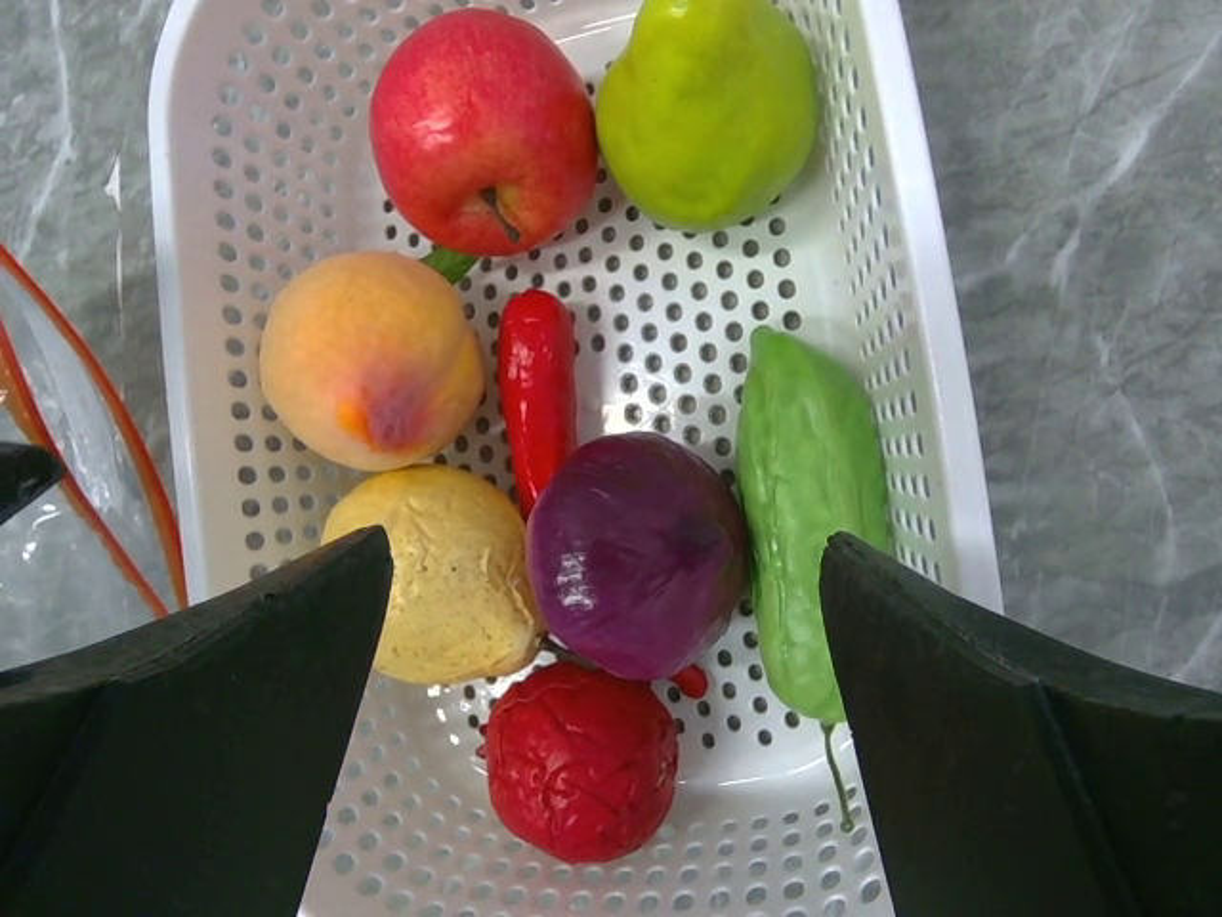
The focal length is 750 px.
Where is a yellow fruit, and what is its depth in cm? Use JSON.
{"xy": [464, 621], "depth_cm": 24.0}
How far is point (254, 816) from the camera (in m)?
0.098
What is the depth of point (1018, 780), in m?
0.073
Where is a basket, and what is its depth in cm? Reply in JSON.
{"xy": [264, 180], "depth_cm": 28.8}
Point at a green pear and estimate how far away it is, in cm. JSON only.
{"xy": [707, 113], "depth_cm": 21.8}
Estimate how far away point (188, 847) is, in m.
0.083
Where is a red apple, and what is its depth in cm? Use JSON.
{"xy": [482, 113], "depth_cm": 23.2}
